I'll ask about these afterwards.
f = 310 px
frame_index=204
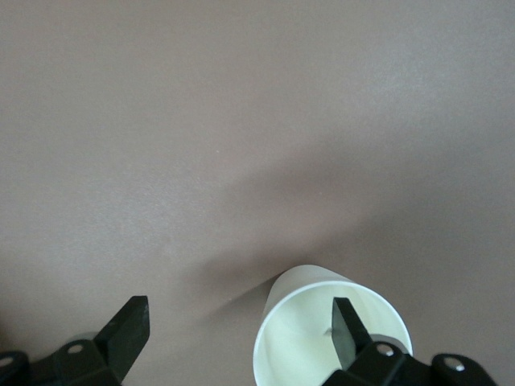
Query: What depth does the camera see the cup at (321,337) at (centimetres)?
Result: Approx. 22.6 cm
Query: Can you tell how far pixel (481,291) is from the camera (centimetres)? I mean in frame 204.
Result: Approx. 23.3 cm
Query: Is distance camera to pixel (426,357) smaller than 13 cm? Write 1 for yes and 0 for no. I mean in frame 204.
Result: 0
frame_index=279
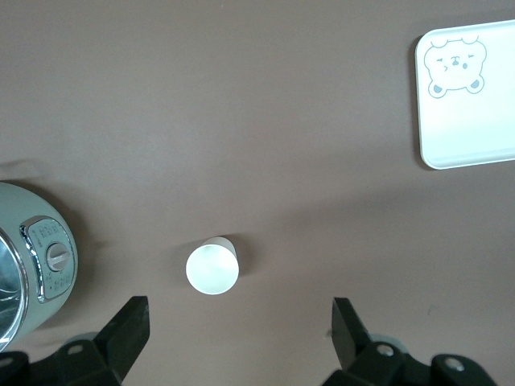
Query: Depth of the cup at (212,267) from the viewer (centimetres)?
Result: Approx. 46.2 cm
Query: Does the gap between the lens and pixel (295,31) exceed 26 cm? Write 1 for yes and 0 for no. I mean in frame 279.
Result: 1
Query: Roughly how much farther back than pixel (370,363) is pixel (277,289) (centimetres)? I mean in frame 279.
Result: Approx. 44.9 cm
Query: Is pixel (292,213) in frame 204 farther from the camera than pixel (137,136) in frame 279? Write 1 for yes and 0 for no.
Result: 0
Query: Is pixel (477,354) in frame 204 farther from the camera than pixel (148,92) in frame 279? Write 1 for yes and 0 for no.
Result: 0
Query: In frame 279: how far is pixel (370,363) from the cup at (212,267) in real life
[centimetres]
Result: Approx. 38.0 cm
